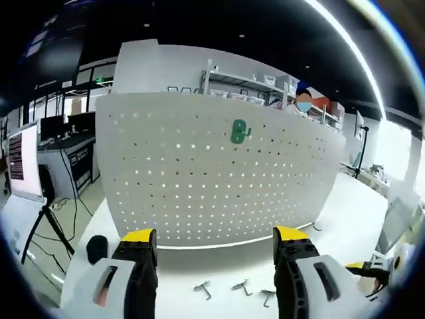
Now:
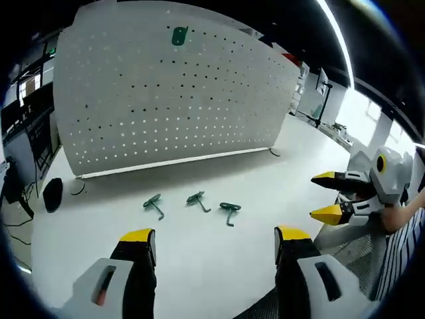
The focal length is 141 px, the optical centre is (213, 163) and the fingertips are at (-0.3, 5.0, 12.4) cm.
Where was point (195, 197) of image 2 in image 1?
[240, 284]
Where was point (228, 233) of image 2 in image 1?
[263, 312]
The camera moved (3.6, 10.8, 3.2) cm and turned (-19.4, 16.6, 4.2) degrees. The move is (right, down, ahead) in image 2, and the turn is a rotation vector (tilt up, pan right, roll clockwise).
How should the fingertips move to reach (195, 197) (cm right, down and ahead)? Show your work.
In image 1: (240, 284)
Lens distortion: too large to triangulate
Depth by eye ≈ 28.2 cm
Right of the camera = (x - centre x) * depth / focal length = (195 - 213) * 28.2 / 141 = -3.6 cm
Down from the camera = (y - centre y) * depth / focal length = (197 - 163) * 28.2 / 141 = 6.8 cm
From the fingertips = (right, down, depth) - fingertips = (-3.6, 6.8, 28.2) - (-0.3, 5.0, 12.4) = (-3.3, 1.8, 15.8) cm
Between the fingers? no
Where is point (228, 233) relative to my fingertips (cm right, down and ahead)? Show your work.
In image 1: (263, 312)
Lens distortion: too large to triangulate
Depth by eye ≈ 24.0 cm
Right of the camera ≈ 2.7 cm
Down from the camera ≈ 13.0 cm
From the fingertips = (right, down, depth) - fingertips = (2.7, 13.0, 24.0) - (-0.3, 5.0, 12.4) = (3.0, 8.0, 11.6) cm
Between the fingers? no
